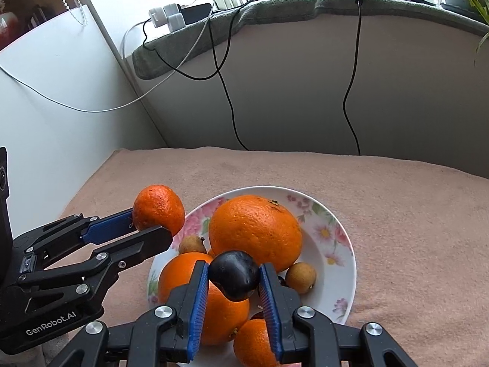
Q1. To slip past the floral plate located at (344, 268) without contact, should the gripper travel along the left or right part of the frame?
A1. left

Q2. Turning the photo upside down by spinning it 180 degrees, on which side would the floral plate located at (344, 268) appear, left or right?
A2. left

